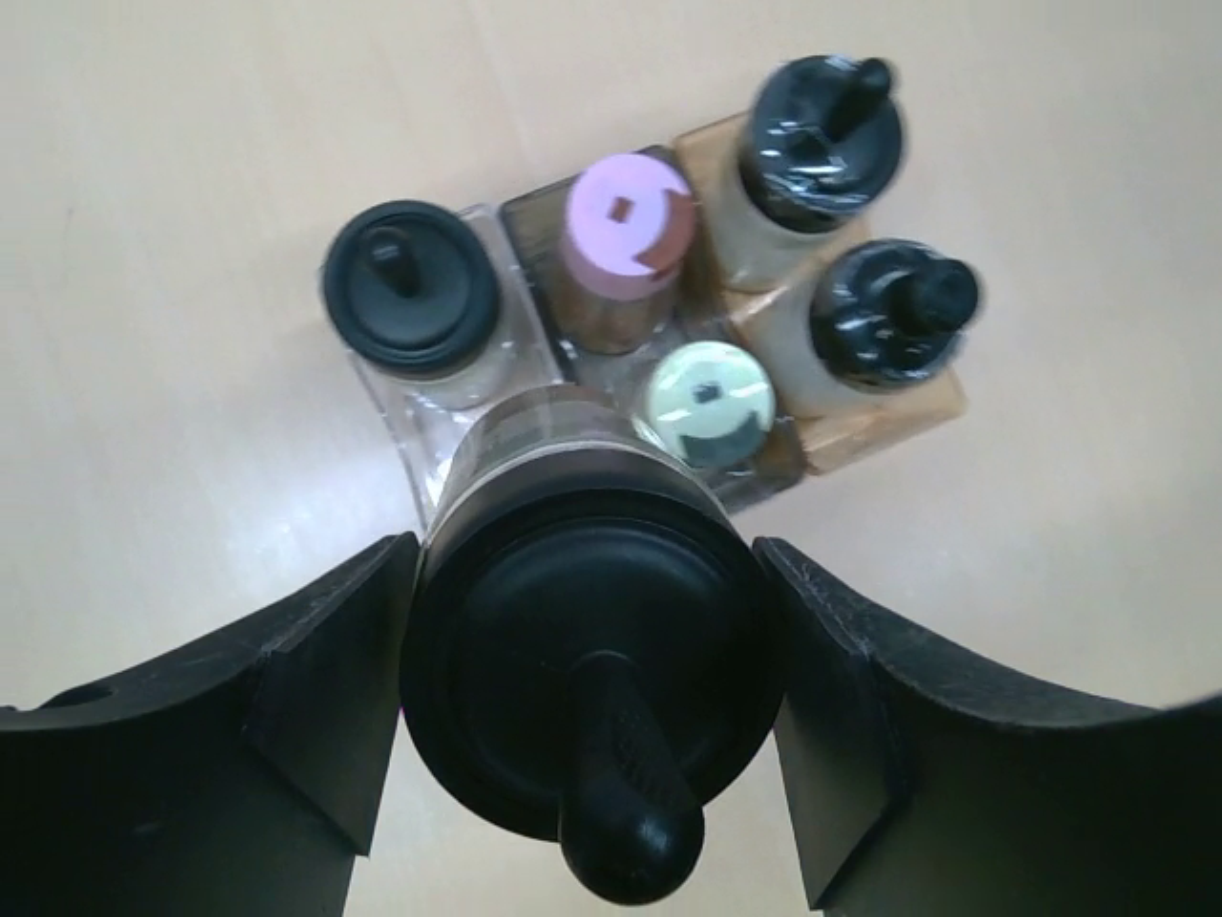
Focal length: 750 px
Please work out how wide the pink cap is. Tell me briefly.
That'd be about 4.6 centimeters.
How far does the pink cap lie from the point of view of this shot? Tell me briefly.
About 27.2 centimeters.
